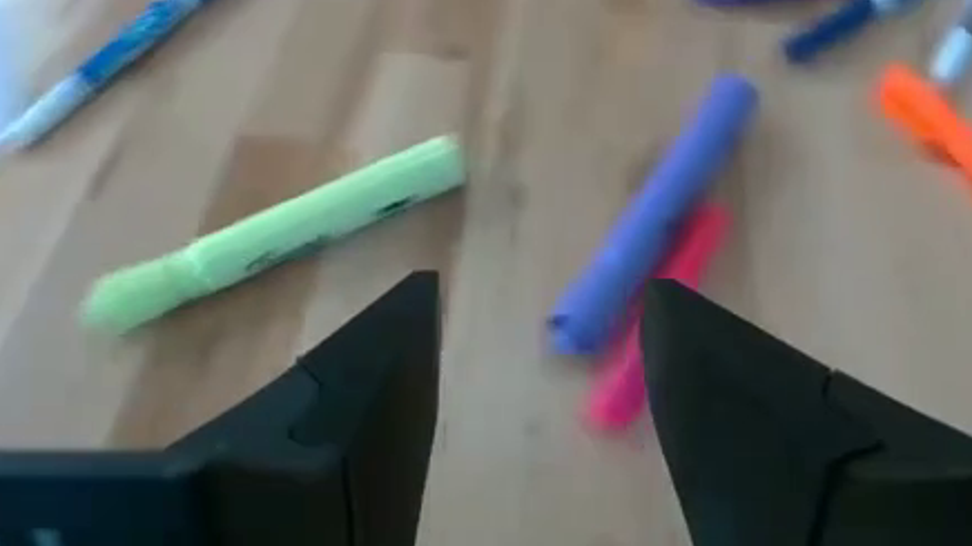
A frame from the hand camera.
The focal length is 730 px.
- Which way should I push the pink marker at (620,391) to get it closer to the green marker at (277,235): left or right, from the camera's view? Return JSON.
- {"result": "left"}
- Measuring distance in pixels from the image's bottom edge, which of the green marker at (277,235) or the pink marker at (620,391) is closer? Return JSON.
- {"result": "the pink marker"}
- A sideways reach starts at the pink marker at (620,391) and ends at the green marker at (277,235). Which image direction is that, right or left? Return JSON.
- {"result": "left"}
